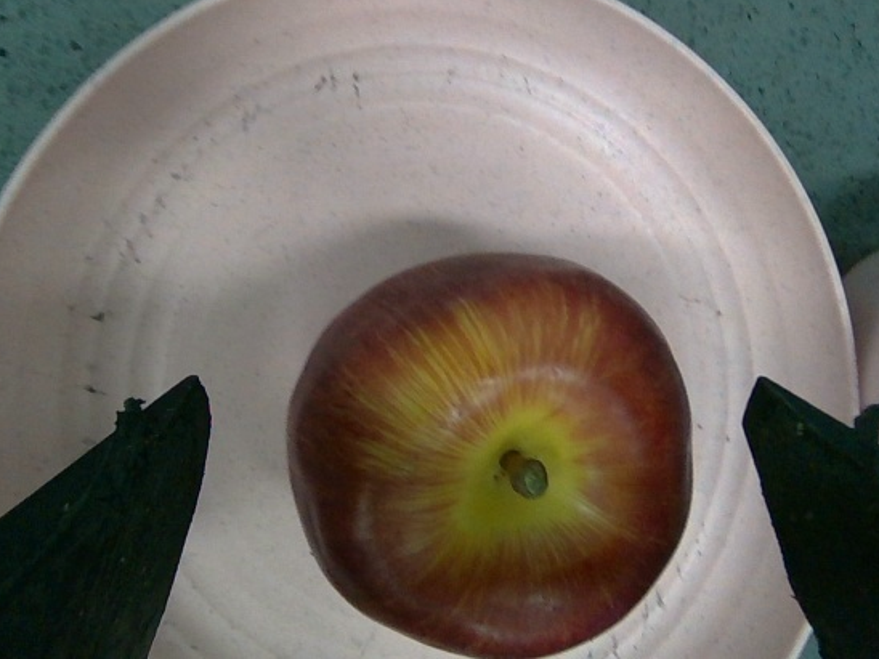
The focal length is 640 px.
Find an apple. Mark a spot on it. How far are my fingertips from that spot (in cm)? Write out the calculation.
Where the fingertips would meet: at (474, 400), depth ≈ 10.2 cm
Apple: at (491, 438), depth ≈ 10.4 cm
Ahead = object depth − fingertip depth = 10.4 − 10.2 = 0.2 cm
Right of the fingertips ≈ 0.3 cm
Down from the fingertips ≈ 0.7 cm
Distance = √(ahead² + right² + down²) = √(0.2² + 0.3² + 0.7²) = 0.8 cm
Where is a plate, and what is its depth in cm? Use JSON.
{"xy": [352, 117], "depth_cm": 17.6}
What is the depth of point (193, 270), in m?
0.166
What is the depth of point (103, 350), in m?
0.157
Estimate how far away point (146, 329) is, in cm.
16.1
